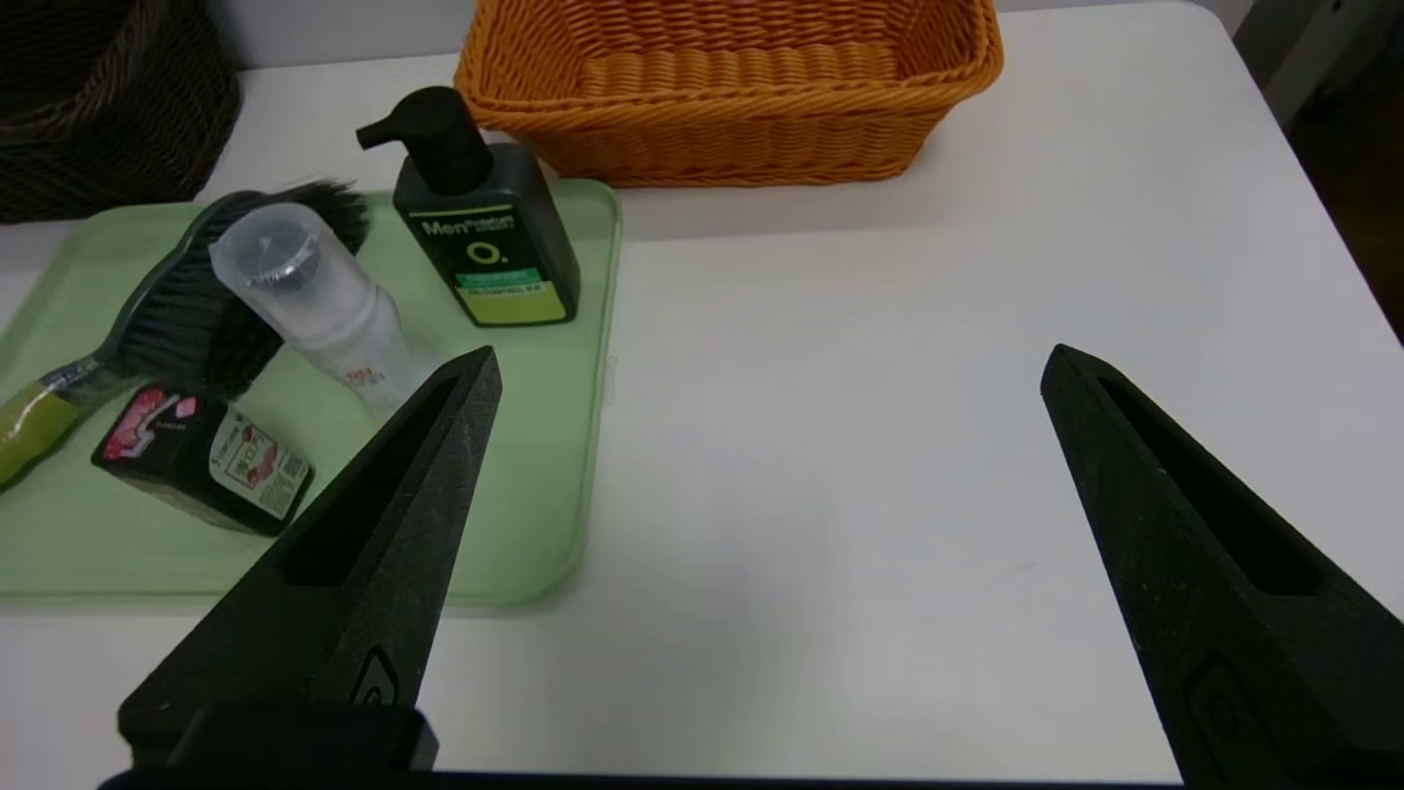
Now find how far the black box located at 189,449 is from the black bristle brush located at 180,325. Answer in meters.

Approx. 0.127 metres.

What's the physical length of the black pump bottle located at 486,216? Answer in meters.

Approx. 0.136 metres.

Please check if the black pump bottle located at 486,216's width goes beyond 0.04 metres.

Yes.

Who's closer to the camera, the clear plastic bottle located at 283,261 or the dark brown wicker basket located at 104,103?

The clear plastic bottle.

